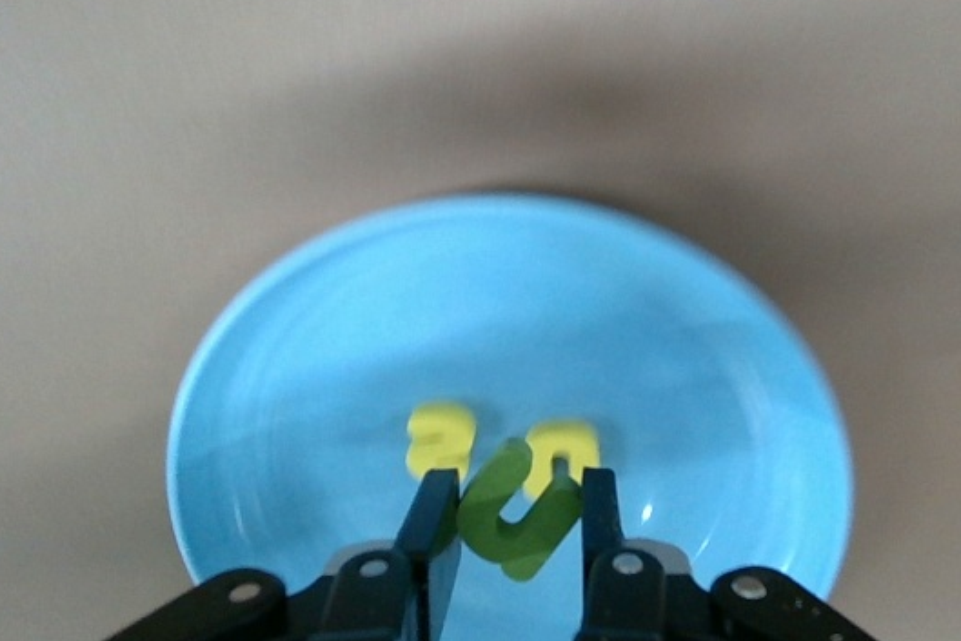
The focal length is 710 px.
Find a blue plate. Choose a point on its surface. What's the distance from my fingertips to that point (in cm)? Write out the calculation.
Where the fingertips would meet: at (517, 508), depth ≈ 16.4 cm
Blue plate: at (525, 307), depth ≈ 20.0 cm
Ahead = object depth − fingertip depth = 20.0 − 16.4 = 3.6 cm
Right of the fingertips ≈ 0.0 cm
Down from the fingertips ≈ -4.4 cm
Total distance = √(ahead² + right² + down²) = √(3.6² + 0.0² + (-4.4)²) = 5.7 cm
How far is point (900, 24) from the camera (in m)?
0.183
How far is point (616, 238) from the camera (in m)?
0.182
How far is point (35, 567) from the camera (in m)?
0.244
